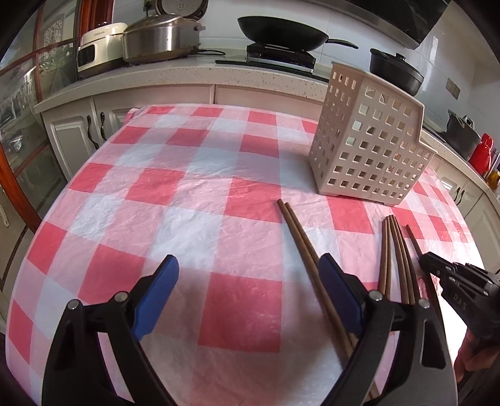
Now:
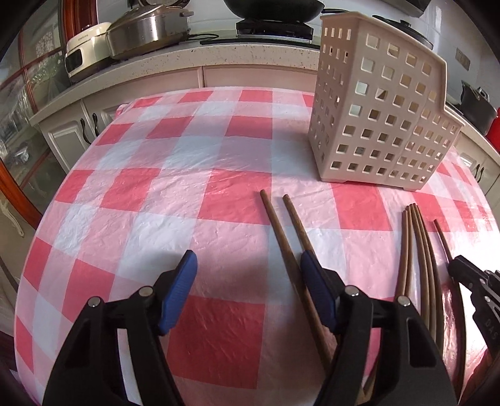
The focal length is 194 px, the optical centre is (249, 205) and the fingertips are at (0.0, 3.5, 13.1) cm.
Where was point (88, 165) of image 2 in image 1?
[107, 161]
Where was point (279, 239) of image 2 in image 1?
[294, 235]
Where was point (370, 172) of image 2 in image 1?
[358, 188]
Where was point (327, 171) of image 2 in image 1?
[325, 186]
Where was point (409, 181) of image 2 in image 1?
[389, 197]
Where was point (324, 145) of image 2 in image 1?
[324, 165]
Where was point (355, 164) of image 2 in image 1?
[346, 182]
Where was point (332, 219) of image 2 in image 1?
[328, 222]
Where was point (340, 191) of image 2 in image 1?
[333, 202]
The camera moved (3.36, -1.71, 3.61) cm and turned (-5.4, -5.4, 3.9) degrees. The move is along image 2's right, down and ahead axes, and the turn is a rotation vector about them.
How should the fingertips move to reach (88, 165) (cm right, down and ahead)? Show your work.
Same point in image 1: (107, 161)
Lens distortion: too large to triangulate
Estimated depth ≈ 19.5 cm
Right of the camera ≈ -22.3 cm
Down from the camera ≈ -5.5 cm
Offset = (right, down, depth) − fingertips = (-22.3, -5.5, 19.5) − (0.0, 3.5, 13.1) = (-22.3, -9.0, 6.4) cm
Would the fingertips close on that exact spot? no
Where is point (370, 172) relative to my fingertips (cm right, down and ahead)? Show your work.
Same point in image 1: (358, 188)
Lens distortion: too large to triangulate
Estimated depth ≈ 15.2 cm
Right of the camera ≈ 11.3 cm
Down from the camera ≈ -3.1 cm
Offset = (right, down, depth) − fingertips = (11.3, -3.1, 15.2) − (0.0, 3.5, 13.1) = (11.3, -6.6, 2.1) cm
Would the fingertips close on that exact spot? no
